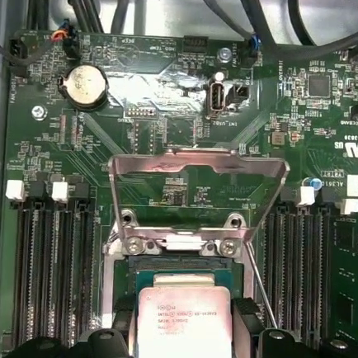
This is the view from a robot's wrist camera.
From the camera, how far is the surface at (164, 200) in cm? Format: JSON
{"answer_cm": 16.7}
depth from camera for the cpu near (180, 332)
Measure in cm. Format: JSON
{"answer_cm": 14.3}
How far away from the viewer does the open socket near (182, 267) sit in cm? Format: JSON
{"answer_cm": 15.4}
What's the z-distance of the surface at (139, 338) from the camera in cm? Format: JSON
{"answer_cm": 14.2}
